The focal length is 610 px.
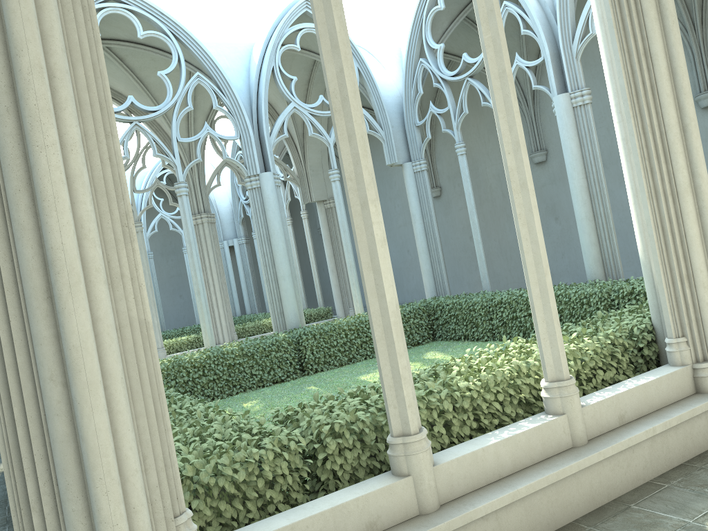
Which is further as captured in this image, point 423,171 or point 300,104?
point 423,171

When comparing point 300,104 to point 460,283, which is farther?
point 460,283

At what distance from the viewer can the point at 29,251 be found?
2.54 metres

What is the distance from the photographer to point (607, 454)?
3.98 metres

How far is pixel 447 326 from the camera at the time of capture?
12412 millimetres

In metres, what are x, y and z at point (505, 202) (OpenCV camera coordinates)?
(4.40, -1.81, 17.77)

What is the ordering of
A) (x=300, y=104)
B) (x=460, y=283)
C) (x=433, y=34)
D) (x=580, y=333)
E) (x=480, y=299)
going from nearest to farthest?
(x=580, y=333), (x=480, y=299), (x=300, y=104), (x=433, y=34), (x=460, y=283)

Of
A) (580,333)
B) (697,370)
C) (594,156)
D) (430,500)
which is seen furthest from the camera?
(594,156)

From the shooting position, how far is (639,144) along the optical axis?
489 cm

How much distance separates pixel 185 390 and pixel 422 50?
9024 mm

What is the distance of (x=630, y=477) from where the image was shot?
413cm

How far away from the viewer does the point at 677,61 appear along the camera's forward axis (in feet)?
15.8

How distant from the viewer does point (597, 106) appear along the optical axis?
14682 millimetres

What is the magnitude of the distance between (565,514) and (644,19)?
149 inches

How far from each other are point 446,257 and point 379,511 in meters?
17.5

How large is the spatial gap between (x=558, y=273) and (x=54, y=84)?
15.5 m

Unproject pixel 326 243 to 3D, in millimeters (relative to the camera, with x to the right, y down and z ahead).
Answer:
(-807, -664, 18126)

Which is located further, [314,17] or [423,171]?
[423,171]

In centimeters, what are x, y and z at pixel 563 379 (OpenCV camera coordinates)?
(142, 77, 415)

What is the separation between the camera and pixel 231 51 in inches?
531

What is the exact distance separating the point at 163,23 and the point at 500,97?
9.44 meters

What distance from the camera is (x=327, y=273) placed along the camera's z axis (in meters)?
28.1

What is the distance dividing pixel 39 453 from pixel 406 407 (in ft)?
6.15
